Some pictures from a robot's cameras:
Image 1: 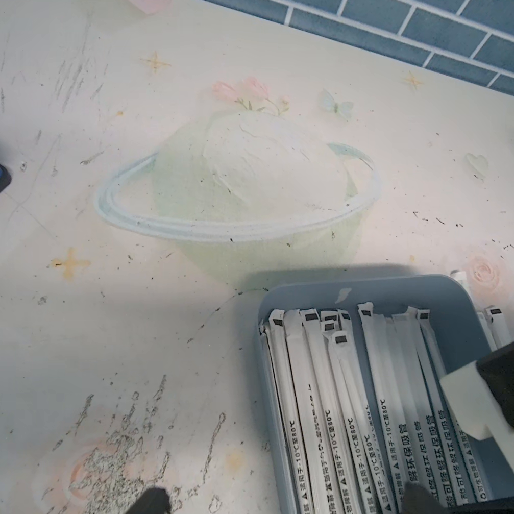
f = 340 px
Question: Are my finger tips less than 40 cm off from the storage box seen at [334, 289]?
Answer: Yes.

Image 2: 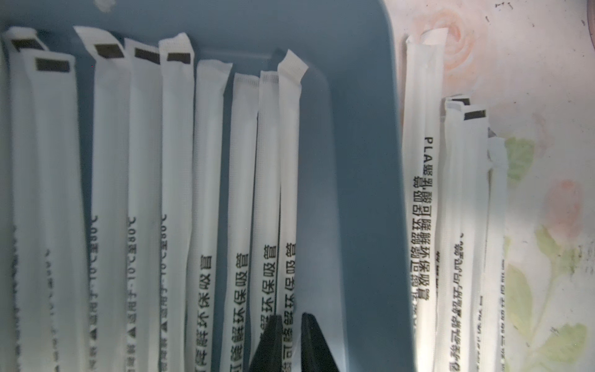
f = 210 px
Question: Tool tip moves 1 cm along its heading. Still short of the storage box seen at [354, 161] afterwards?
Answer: Yes.

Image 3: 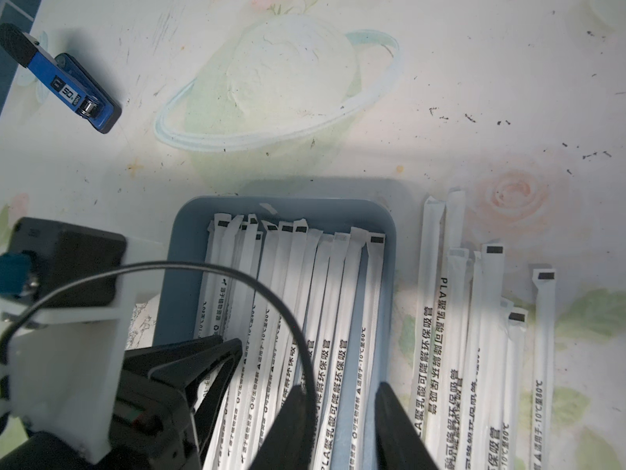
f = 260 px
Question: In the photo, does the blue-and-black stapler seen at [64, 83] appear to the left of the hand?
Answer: Yes.

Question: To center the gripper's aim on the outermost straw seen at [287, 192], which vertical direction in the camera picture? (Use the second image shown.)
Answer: Up.

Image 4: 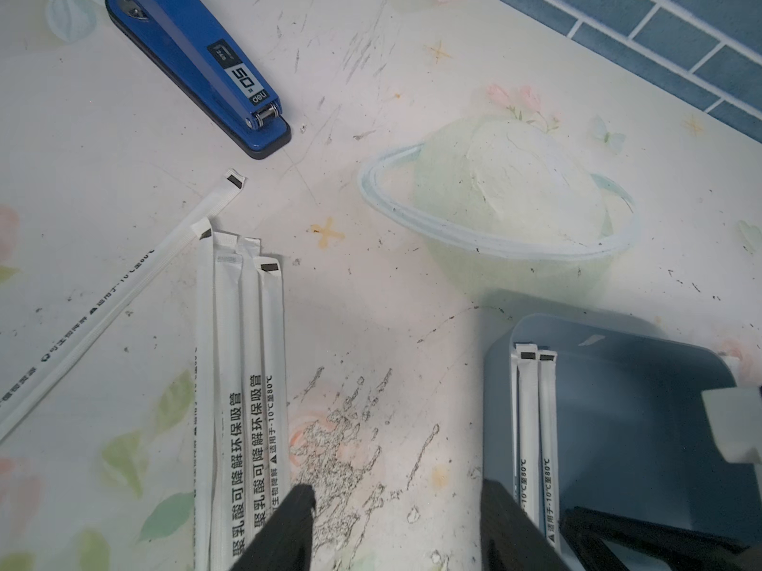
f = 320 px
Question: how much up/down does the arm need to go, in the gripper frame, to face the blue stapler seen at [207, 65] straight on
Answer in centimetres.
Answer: 12.2 cm up.

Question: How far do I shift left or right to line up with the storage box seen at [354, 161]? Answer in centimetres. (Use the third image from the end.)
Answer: 2.9 cm right.

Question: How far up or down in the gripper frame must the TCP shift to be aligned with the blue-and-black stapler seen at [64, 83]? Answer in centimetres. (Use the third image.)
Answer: 10.4 cm up.

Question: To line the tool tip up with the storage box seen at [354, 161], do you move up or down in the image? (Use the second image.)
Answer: Up.

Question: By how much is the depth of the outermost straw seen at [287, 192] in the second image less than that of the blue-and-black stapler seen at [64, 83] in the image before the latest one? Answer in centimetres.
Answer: 20.0 cm.

